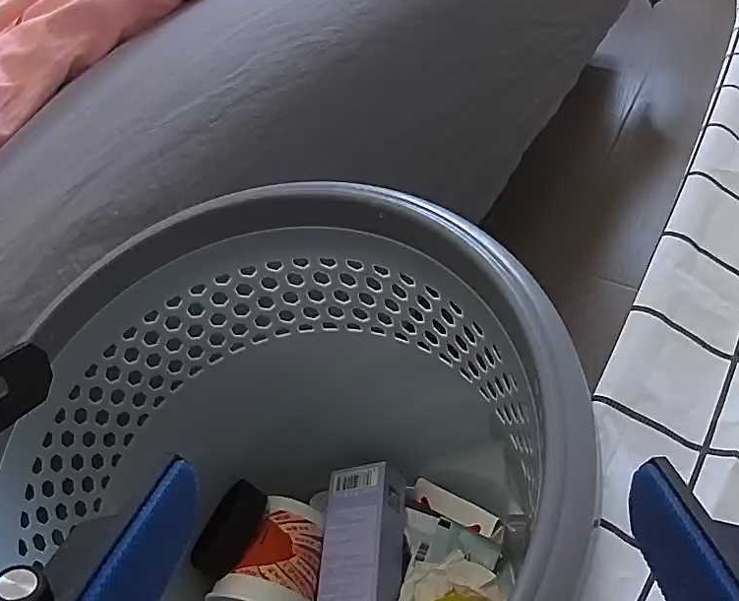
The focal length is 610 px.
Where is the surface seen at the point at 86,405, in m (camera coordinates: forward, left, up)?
(0.291, 0.150, -0.055)

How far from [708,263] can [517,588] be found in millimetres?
148

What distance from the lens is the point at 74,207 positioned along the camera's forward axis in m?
0.317

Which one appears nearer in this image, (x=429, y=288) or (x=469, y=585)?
(x=429, y=288)

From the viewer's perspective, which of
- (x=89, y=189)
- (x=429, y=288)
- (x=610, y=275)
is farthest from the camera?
(x=610, y=275)

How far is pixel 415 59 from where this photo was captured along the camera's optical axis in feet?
1.489

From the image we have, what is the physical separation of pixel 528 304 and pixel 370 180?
276 mm

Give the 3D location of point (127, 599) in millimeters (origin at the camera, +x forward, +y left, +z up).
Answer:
(79, 38, -45)

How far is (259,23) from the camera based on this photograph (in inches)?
15.73

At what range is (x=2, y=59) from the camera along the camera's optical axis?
37.0cm

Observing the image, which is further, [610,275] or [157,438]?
[610,275]

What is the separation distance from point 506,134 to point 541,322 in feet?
1.516

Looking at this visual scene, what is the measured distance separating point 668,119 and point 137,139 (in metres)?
0.989

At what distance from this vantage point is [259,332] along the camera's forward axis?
0.333 metres

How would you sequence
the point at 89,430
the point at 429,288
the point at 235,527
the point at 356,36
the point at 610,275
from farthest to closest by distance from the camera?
1. the point at 610,275
2. the point at 356,36
3. the point at 235,527
4. the point at 89,430
5. the point at 429,288

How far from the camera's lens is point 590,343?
2.520ft

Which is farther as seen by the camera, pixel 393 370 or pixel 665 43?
pixel 665 43

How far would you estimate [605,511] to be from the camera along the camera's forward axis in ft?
0.544

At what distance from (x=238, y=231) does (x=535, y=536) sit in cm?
20.1

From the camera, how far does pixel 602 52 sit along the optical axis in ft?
3.813

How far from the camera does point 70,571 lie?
0.074 meters

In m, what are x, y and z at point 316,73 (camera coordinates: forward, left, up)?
(0.393, 0.038, 0.155)

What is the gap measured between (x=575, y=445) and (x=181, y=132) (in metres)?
0.292
